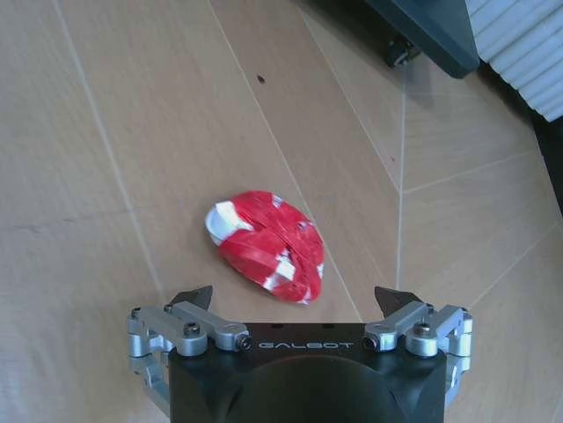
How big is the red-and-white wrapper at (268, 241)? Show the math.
Real span ~ 9.1 cm
Opposite edges: (214, 205), (321, 276)
Apparent span = sqrt((321 - 214)**2 + (276 - 205)**2) = 128 px
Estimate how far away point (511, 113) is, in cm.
74.2
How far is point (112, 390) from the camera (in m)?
0.176
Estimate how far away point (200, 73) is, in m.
0.294
